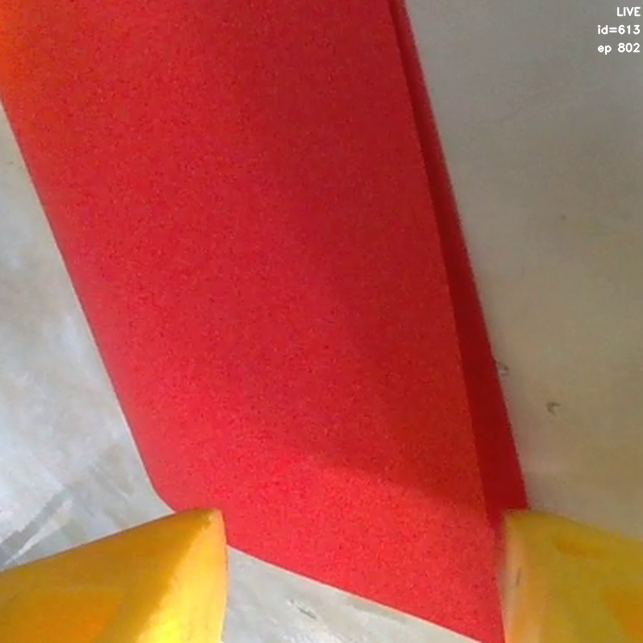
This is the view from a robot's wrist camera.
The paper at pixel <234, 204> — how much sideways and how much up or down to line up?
Left 19 mm and up 38 mm.
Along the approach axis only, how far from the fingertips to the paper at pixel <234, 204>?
Around 29 mm.
